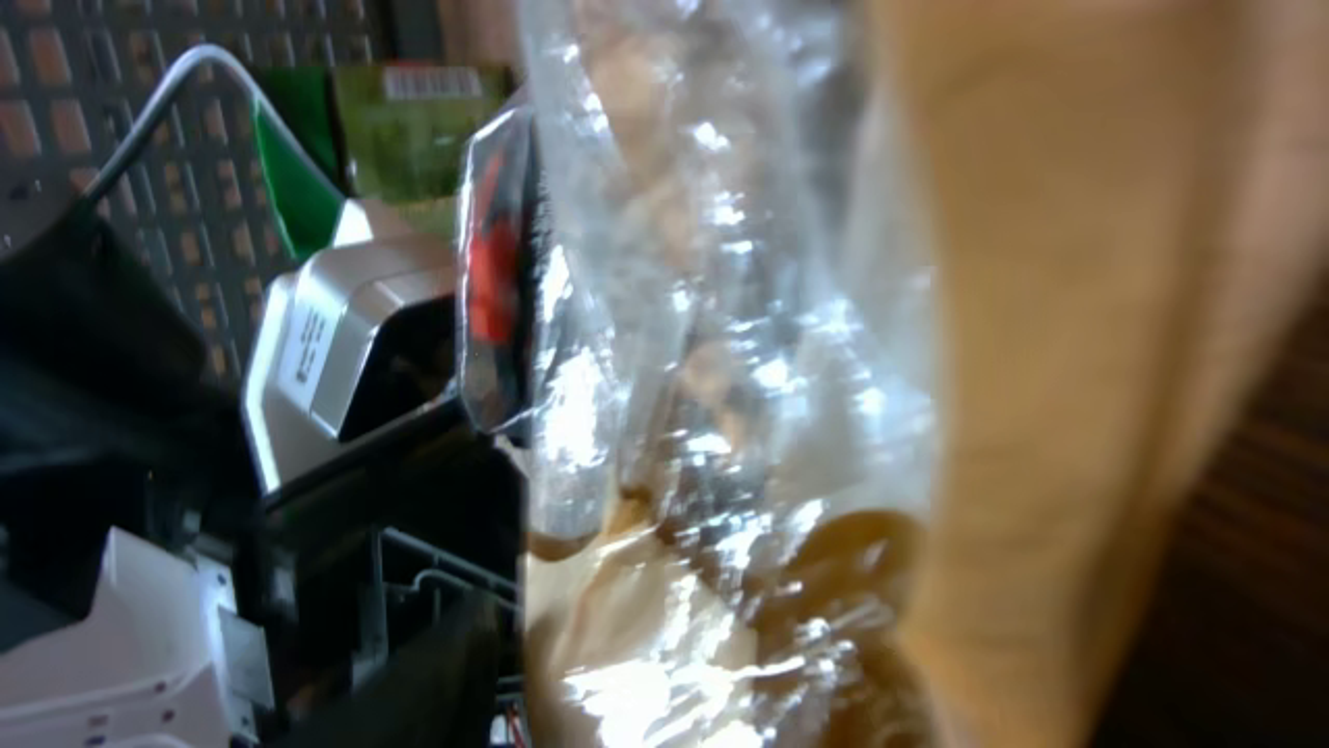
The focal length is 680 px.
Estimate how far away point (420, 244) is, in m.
0.163
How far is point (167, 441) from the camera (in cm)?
20.4
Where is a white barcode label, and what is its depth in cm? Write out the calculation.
Location: (412, 84)
Opposite edges: (385, 84), (478, 84)
Size in pixels = 478 - 385 = 93 px
Actual size ≈ 3.0 cm
Distance = focal length * actual size / size in pixels = 680 * 3.0 / 93 = 21.9 cm
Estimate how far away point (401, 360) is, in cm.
16.5
